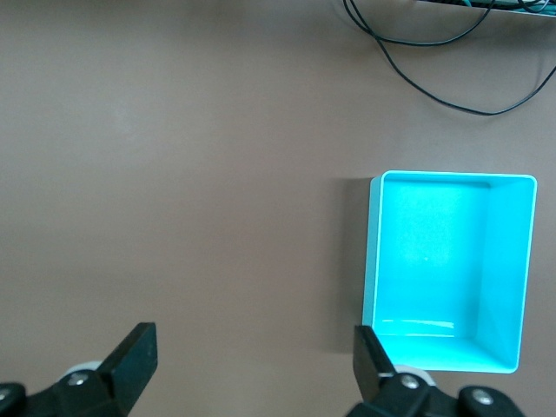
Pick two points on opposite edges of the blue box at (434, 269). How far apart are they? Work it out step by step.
Real size ≈ 25.3 cm
Edges: (366, 265), (527, 275)
Size in pixels = √((527 - 366)² + (275 - 265)²) = 161 px
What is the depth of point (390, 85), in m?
0.59
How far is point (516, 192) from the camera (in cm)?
55.0
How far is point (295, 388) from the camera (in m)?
0.65
